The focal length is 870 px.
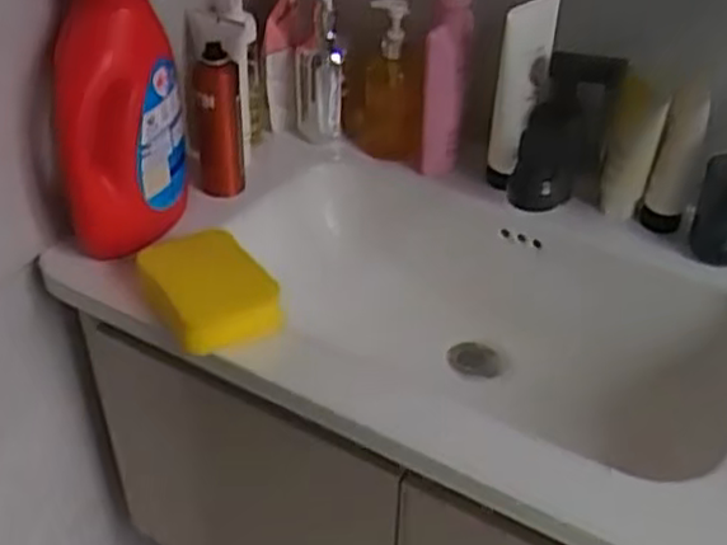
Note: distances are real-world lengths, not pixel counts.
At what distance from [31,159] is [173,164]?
0.430 feet

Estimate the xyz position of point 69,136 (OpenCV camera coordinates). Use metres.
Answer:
(-0.269, -0.124, 0.793)

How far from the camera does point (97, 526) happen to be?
105.5cm

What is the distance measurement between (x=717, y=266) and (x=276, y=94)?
0.526 m

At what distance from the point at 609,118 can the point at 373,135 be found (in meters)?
0.289

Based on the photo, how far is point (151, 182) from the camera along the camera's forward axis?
833 mm

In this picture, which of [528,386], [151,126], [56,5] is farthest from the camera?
[528,386]

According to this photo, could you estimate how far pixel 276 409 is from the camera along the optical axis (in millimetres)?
743

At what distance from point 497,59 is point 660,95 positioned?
167mm

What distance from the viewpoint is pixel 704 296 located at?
0.873m

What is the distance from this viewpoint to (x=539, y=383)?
921 mm

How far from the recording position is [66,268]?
32.64 inches

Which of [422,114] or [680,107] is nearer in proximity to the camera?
[680,107]

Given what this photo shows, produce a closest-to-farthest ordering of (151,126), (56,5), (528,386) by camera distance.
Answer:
1. (56,5)
2. (151,126)
3. (528,386)

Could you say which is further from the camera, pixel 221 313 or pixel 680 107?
pixel 680 107

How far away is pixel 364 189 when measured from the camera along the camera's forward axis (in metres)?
0.963

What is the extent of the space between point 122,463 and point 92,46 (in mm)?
482

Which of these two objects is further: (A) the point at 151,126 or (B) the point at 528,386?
(B) the point at 528,386

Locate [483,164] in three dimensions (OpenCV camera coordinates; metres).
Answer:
(0.137, -0.123, 0.997)

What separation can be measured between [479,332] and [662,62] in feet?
1.081

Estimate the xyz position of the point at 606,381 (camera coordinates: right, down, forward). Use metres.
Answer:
(0.248, 0.112, 0.896)

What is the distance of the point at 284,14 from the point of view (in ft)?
3.380

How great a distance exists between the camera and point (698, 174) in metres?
0.882
